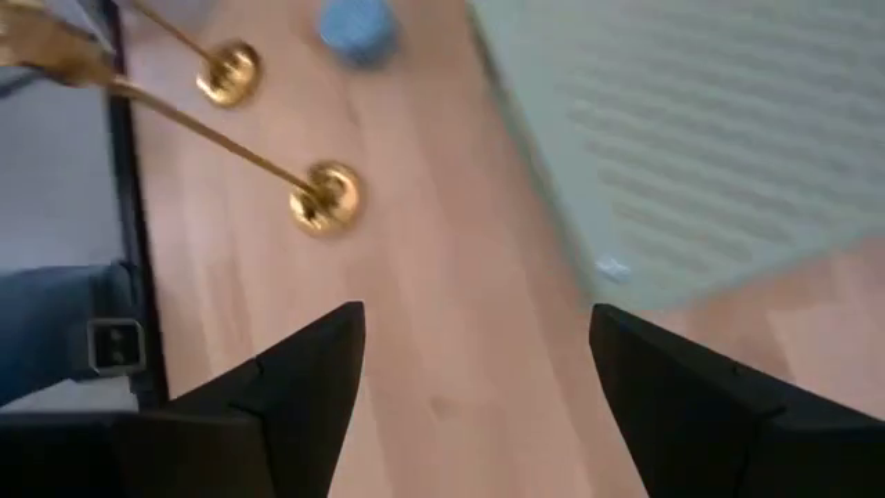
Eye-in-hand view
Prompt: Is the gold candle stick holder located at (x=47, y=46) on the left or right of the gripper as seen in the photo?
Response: Looks like left.

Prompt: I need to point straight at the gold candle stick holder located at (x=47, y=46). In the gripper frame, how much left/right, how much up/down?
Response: It's 15.1 cm left and 6.7 cm up.

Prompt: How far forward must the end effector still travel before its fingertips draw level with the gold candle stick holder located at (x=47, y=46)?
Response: Still 7.8 cm.

